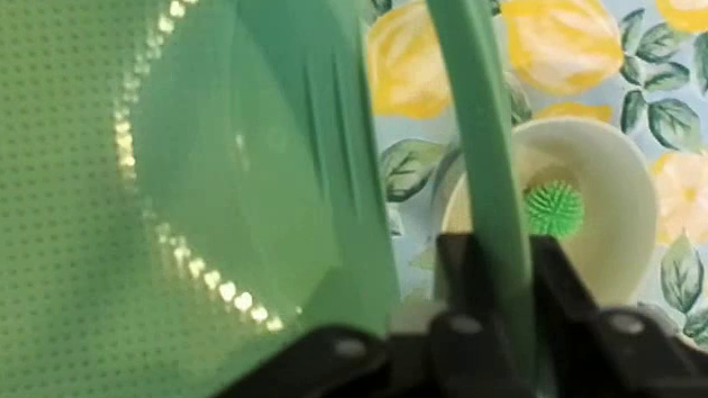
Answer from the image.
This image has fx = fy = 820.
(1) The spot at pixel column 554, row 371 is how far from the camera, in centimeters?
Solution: That's 14.3cm.
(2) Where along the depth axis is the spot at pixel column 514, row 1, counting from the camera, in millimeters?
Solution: Roughly 521mm.
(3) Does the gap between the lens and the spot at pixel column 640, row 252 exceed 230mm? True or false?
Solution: True
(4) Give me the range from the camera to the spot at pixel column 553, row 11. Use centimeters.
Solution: The spot at pixel column 553, row 11 sits about 53.1cm away.
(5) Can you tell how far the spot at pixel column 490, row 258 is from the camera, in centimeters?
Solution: Close to 15.4cm.
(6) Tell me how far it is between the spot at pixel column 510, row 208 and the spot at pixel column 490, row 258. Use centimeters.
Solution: I get 1.1cm.
